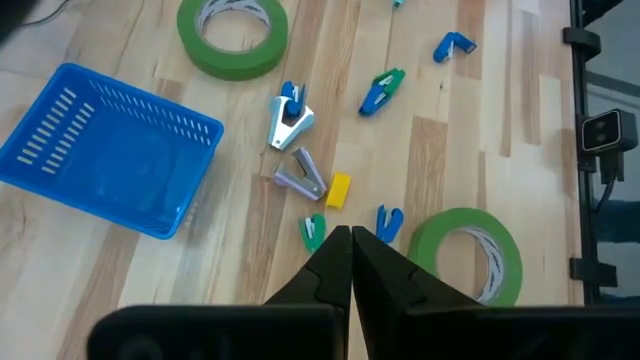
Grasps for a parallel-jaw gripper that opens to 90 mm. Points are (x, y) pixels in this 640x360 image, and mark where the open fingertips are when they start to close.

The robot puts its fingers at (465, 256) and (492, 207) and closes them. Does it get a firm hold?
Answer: Yes

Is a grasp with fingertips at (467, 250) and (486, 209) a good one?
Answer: Yes

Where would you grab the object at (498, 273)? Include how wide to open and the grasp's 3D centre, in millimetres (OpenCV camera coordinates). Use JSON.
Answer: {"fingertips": [[467, 247], [482, 207]], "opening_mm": 51, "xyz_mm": [174, 50, 367]}

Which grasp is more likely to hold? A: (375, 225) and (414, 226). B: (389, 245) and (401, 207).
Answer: B

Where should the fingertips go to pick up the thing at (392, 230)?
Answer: [[371, 243], [403, 202]]

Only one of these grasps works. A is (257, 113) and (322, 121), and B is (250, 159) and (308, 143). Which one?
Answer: A

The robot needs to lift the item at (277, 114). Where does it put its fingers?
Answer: [[260, 115], [319, 120]]

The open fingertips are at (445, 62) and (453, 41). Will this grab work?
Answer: No

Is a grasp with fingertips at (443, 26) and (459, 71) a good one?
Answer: Yes

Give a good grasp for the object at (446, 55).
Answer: [[441, 32], [458, 62]]

